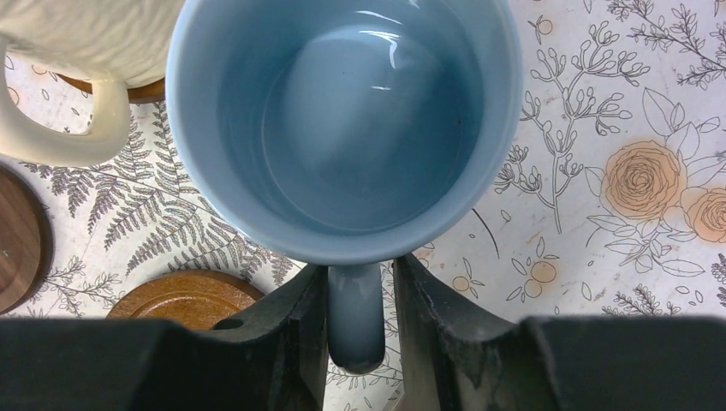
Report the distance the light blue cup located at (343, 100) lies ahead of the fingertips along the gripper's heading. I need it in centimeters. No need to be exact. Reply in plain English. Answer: Roughly 4 centimetres.
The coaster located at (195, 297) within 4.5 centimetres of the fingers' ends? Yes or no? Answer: no
